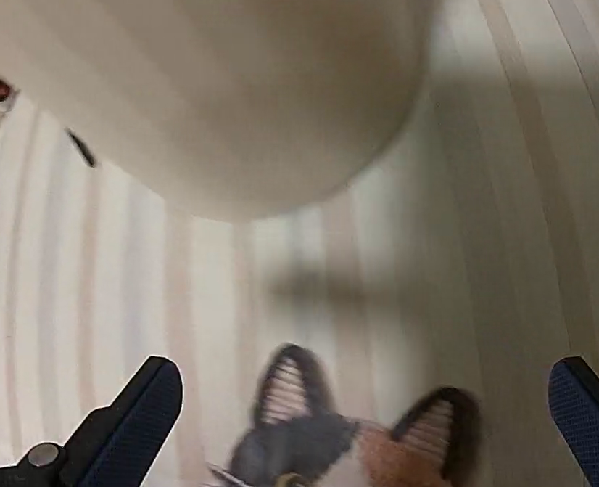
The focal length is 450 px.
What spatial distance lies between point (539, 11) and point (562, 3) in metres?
0.015

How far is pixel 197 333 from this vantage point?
0.186m

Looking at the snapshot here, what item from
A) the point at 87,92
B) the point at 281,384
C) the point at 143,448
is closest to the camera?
the point at 143,448

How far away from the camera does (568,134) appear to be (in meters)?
0.157

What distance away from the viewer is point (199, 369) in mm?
182

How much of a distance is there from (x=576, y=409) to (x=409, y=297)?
0.299 ft

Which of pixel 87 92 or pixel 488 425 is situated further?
pixel 488 425

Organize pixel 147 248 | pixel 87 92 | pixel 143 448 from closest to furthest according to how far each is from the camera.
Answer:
pixel 143 448 → pixel 87 92 → pixel 147 248

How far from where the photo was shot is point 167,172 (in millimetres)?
163

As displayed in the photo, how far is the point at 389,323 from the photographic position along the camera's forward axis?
6.43 inches

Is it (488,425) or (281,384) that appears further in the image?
(281,384)

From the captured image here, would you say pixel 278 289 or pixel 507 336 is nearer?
pixel 507 336

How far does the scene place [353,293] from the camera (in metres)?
0.170

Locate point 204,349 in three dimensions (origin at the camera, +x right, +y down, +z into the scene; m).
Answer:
(-0.041, 0.045, 0.183)

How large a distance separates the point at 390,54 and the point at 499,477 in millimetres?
169

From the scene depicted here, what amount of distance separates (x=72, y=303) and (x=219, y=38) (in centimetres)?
16.7

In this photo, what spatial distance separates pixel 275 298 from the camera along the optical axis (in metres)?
0.179

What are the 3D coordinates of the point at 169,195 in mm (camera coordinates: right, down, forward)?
(-57, -20, 188)

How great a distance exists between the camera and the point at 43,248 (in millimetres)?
230

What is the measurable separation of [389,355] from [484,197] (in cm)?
7.2

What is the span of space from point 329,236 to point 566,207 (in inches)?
3.80

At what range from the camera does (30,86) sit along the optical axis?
0.112m

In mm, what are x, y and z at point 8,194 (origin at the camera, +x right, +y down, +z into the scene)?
(-200, -30, 254)
